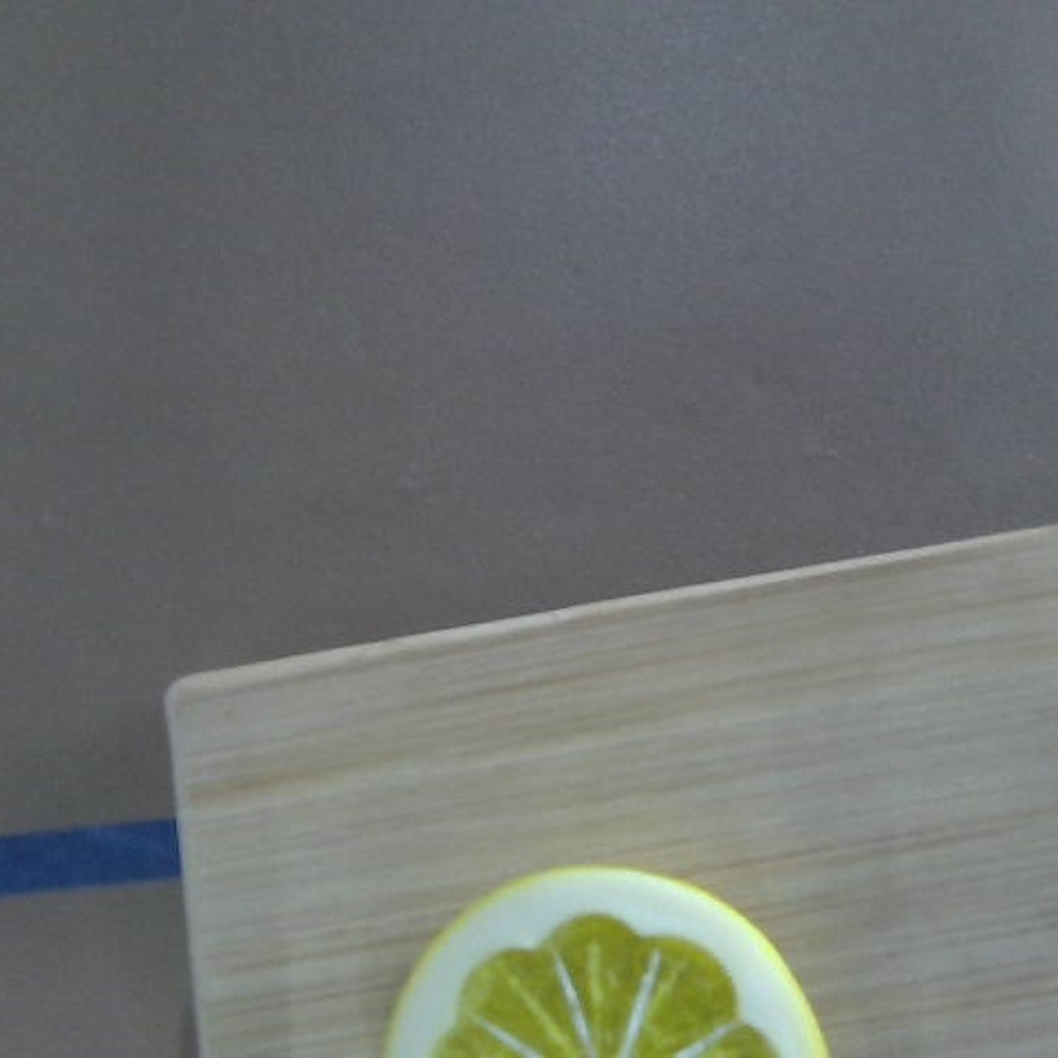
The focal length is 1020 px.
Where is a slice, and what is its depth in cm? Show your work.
Pixel: (580, 959)
Edges: (419, 963), (783, 963)
Size in the image = 783 - 419 = 364 px
True size: about 5.0 cm
Distance = focal length * true size / size in the image = 1020 * 5.0 / 364 = 14.0 cm
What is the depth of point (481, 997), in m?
0.140
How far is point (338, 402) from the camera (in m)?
0.189
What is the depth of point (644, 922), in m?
0.140
